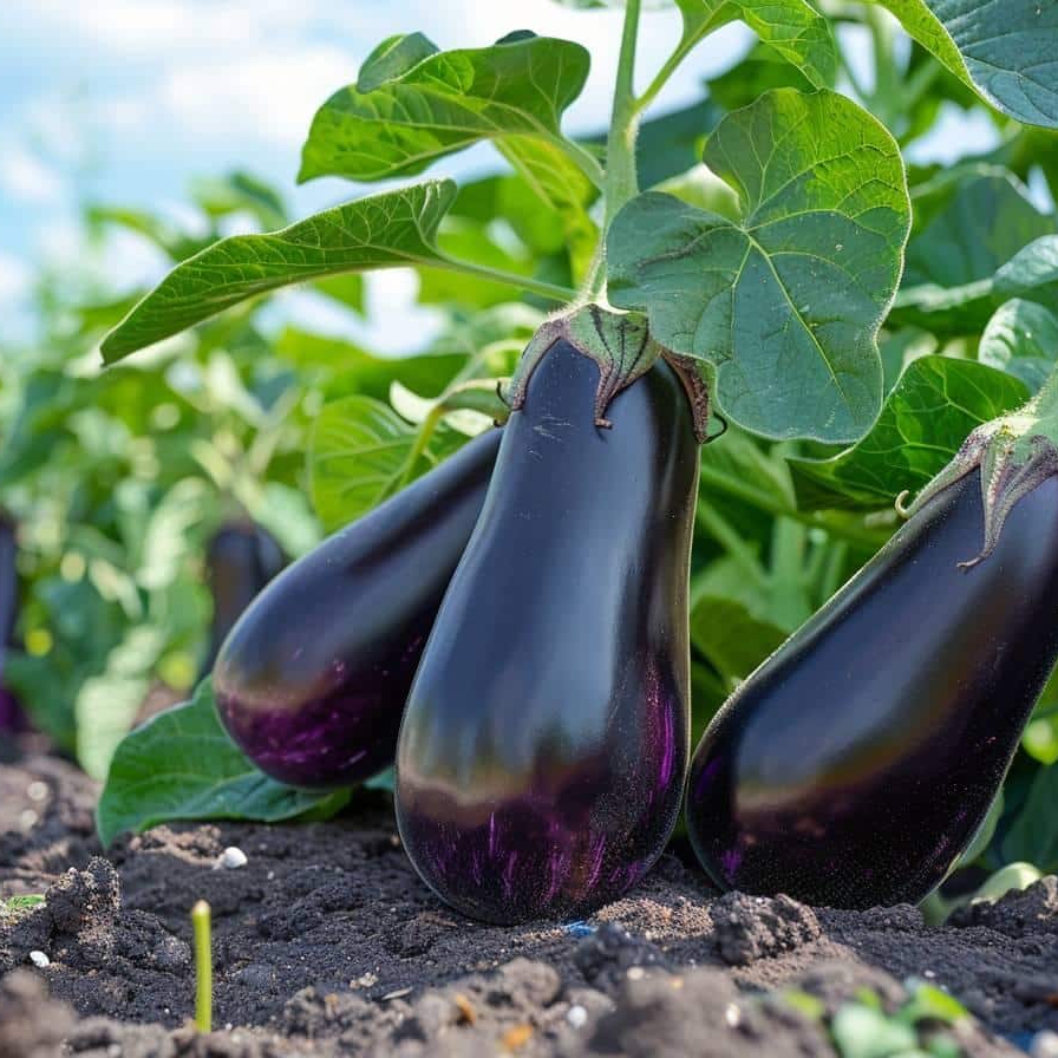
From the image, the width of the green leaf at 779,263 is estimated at 10.1 centimetres.
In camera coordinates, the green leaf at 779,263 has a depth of 79.2 centimetres.
